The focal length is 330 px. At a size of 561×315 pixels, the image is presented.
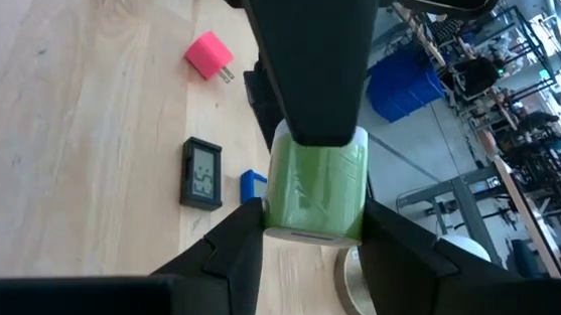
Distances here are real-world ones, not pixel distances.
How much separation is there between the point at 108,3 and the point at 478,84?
5897 millimetres

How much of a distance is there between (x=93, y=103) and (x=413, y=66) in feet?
10.149

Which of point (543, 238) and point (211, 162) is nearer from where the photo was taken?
point (211, 162)

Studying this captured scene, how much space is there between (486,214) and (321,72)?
10.497ft

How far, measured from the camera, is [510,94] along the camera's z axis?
471.4cm

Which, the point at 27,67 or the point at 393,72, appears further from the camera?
the point at 393,72

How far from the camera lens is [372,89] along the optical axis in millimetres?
3190

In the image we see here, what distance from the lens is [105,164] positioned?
9.45 inches

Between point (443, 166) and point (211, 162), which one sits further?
point (443, 166)

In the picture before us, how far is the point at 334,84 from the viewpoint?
62 mm

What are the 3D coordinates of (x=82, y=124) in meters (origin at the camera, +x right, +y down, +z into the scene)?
(-0.148, -0.025, 0.239)

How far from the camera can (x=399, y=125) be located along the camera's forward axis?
3564 mm

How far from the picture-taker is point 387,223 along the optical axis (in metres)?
0.082

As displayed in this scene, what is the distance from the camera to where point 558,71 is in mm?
4445

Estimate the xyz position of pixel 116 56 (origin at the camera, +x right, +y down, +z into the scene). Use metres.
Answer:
(-0.146, -0.089, 0.284)

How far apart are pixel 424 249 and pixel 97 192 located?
0.226m

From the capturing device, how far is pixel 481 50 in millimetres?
5055

